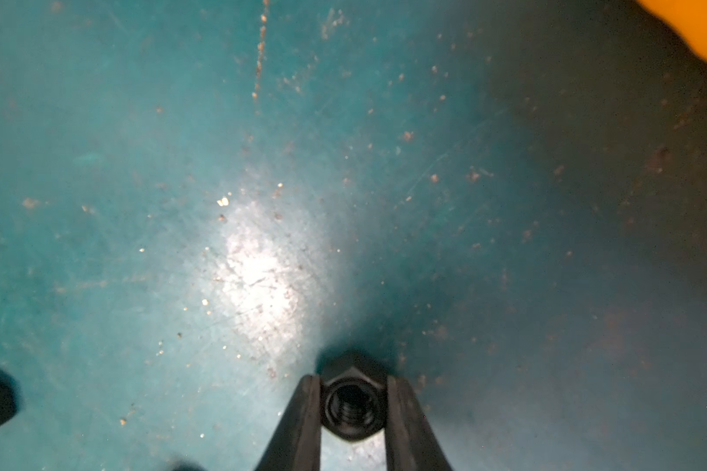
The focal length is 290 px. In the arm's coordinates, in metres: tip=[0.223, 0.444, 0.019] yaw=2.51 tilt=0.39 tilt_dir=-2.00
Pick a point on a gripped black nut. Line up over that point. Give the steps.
Gripped black nut: pixel (353, 414)
Going straight down, the gripper lands at: (347, 396)
Gap right in the picture ≈ 0.003 m
Gap up in the picture ≈ 0.000 m
Picture right, in the arm's axes = (cos(yaw), sin(yaw)) = (cos(2.51), sin(2.51)) = (-0.807, 0.590)
Picture up, in the arm's axes = (-sin(yaw), cos(yaw)) = (-0.590, -0.807)
Move = gap right × picture right + gap up × picture up = 0.003 × (-0.807, 0.590) + 0.000 × (-0.590, -0.807) = (-0.002, 0.002) m
New position = tip + move = (0.223, 0.444) + (-0.002, 0.002) = (0.221, 0.446) m
Distance to move = √((-0.002)² + 0.002²) = 0.003 m
Already lined up (within 0.02 m)? 0.003 < 0.02, so yes
